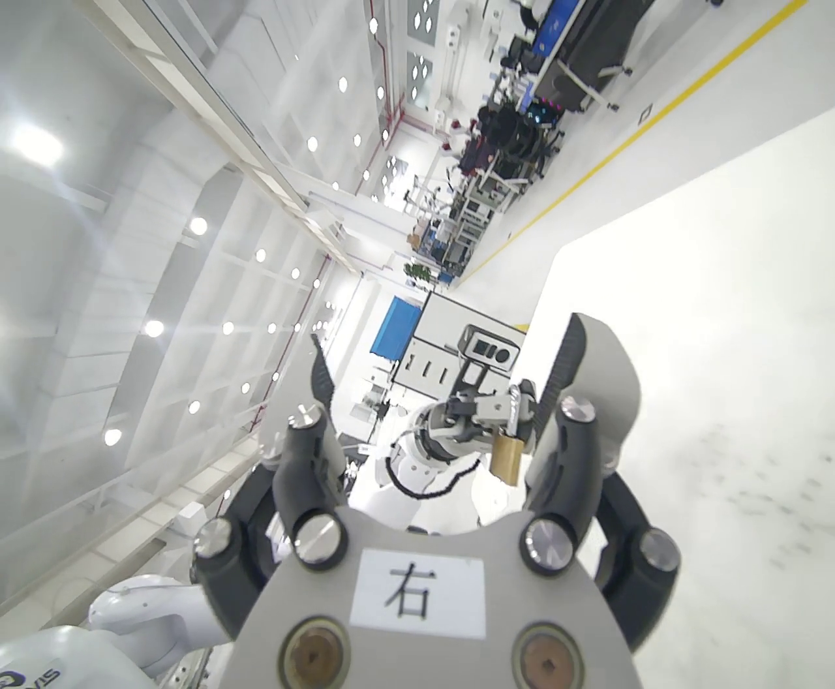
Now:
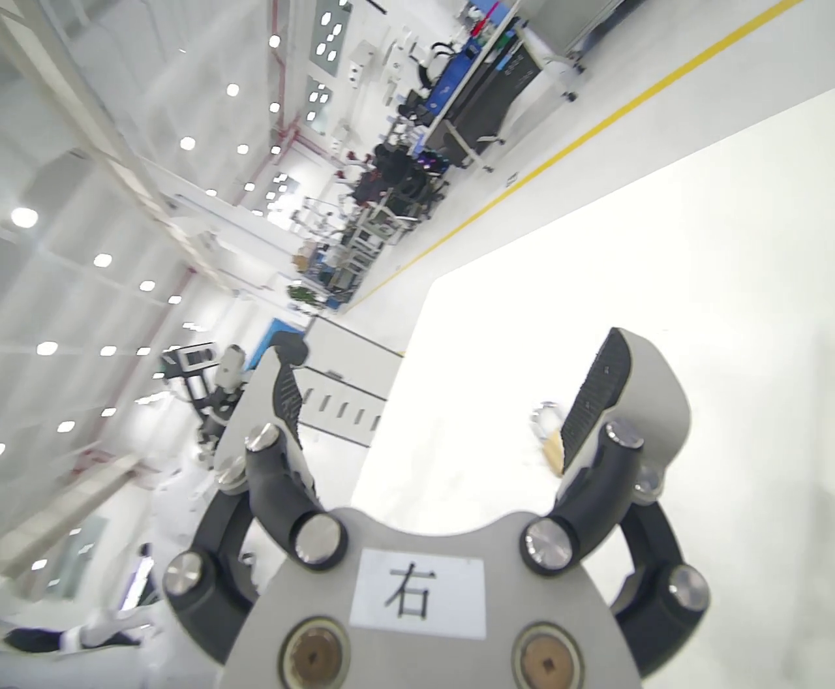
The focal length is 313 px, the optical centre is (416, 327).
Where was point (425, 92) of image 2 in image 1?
[531, 35]
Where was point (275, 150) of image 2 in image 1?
[385, 135]
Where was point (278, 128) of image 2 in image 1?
[385, 112]
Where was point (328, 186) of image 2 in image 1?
[435, 161]
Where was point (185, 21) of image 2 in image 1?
[294, 28]
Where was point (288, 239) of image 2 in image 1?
[402, 220]
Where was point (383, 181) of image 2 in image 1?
[490, 144]
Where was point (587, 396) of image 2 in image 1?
on the gripper
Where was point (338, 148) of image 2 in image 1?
[442, 120]
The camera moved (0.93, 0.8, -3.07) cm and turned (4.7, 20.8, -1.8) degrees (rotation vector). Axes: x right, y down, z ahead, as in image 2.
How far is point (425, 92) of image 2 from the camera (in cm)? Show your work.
Same point in image 1: (531, 35)
Lens distortion: too large to triangulate
Depth ≈ 372.6 cm
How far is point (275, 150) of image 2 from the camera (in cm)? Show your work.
Same point in image 1: (385, 135)
Lens distortion: small
With the camera's turn undone = (385, 135) rotated by (-4.7, -20.8, 1.8) degrees = (271, 149)
Disparity in x = 271 - 275 = -4 px, too small to triangulate
Depth ≈ 573.4 cm
